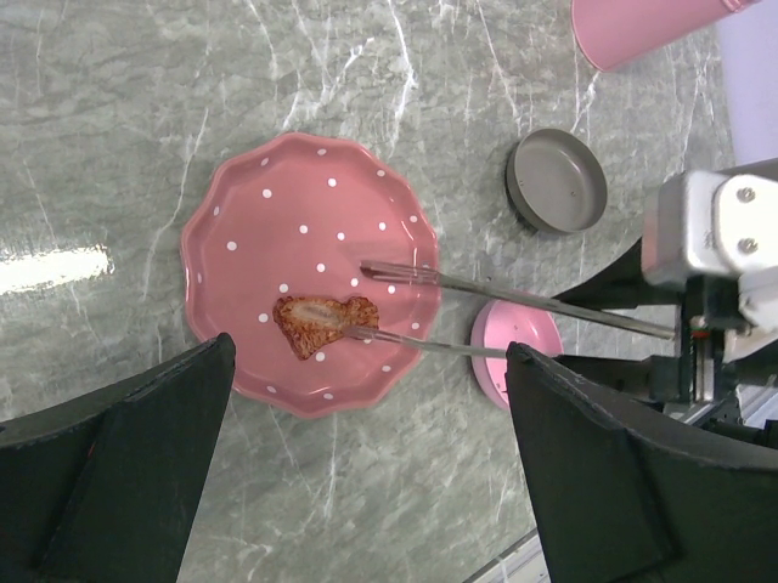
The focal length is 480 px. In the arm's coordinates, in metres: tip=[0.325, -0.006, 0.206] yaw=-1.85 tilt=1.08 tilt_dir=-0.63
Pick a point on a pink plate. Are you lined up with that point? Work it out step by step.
Pink plate: at (305, 232)
Going straight down, the gripper lands at: (222, 343)
Error right in the picture ≈ 0.051 m
Error up in the picture ≈ 0.079 m
Picture right, in the arm's axes = (cos(yaw), sin(yaw)) = (cos(-1.85), sin(-1.85)) = (-0.276, -0.961)
Picture up, in the arm's axes = (-sin(yaw), cos(yaw)) = (0.961, -0.276)
Move = error right × picture right + error up × picture up = 0.051 × (-0.276, -0.961) + 0.079 × (0.961, -0.276) = (0.062, -0.071) m
Target = tip + move = (0.325, -0.006) + (0.062, -0.071) = (0.387, -0.077) m
Distance to move = √(0.062² + (-0.071)²) = 0.094 m
Lined up (within 0.02 m)? 0.094 ≥ 0.02, so no
